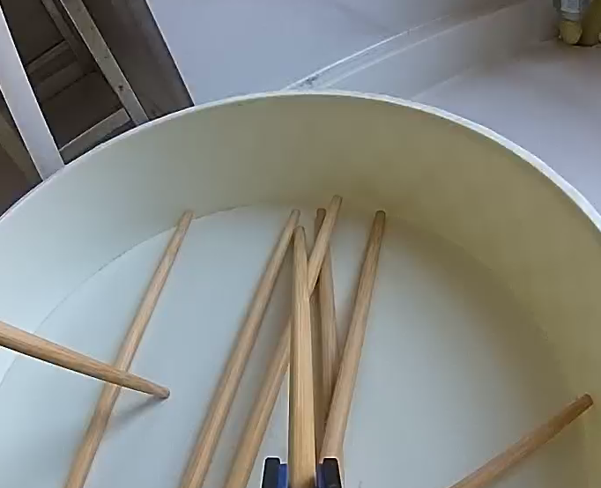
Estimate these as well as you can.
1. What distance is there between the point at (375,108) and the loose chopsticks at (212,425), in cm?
13.0 cm
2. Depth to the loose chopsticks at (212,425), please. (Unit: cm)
18.0 cm
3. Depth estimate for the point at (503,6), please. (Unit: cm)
32.7 cm
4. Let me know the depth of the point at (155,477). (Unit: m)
0.173 m
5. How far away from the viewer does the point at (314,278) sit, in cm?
20.6 cm
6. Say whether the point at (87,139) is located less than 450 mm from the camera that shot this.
yes
